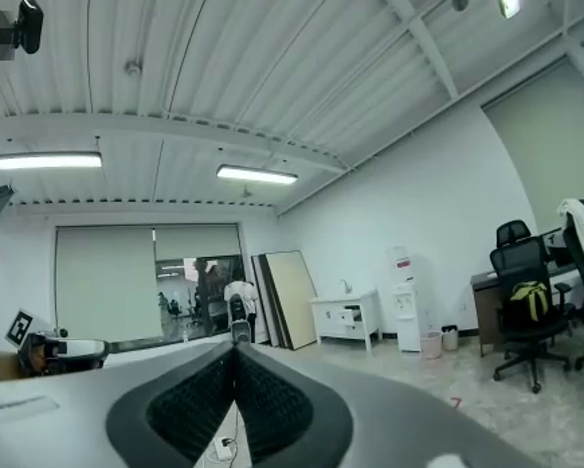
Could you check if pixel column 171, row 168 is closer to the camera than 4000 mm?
yes
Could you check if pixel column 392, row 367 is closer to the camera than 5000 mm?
yes
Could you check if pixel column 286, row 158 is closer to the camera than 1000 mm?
no
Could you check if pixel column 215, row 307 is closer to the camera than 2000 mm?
no
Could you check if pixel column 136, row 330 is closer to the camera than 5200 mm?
yes
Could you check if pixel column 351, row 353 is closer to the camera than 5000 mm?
yes
